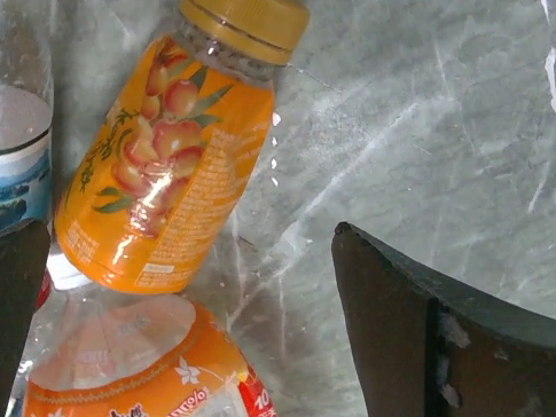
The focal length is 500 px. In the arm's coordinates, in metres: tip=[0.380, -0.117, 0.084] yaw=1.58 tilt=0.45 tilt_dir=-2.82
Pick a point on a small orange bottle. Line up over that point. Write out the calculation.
Small orange bottle: pixel (150, 197)
Going straight down, the gripper lands at: (196, 207)
Gap right in the picture ≈ -0.014 m
Gap up in the picture ≈ 0.005 m
Picture right, in the arm's axes = (cos(yaw), sin(yaw)) = (cos(1.58), sin(1.58)) = (-0.009, 1.000)
Picture up, in the arm's axes = (-sin(yaw), cos(yaw)) = (-1.000, -0.009)
Move = gap right * picture right + gap up * picture up = -0.014 * (-0.009, 1.000) + 0.005 * (-1.000, -0.009) = (-0.005, -0.014) m
Target = tip + move = (0.380, -0.117) + (-0.005, -0.014) = (0.375, -0.131) m
Length of the move = sqrt((-0.005)^2 + (-0.014)^2) = 0.015 m
Lined up before moving (within 0.02 m)? 0.015 < 0.02, so yes
